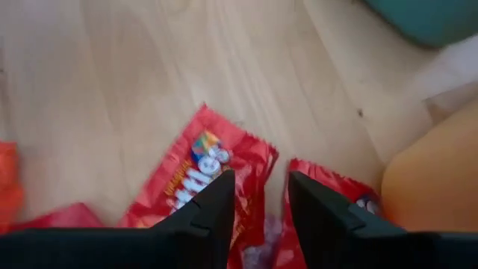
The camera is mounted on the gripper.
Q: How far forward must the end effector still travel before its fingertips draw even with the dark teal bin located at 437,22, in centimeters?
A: Around 6 cm.
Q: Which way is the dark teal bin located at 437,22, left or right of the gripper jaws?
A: Right.
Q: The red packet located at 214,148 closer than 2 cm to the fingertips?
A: No.
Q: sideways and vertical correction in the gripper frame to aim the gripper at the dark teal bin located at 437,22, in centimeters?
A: Right: 11 cm, up: 7 cm.
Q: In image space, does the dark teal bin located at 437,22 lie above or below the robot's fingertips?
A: Above.
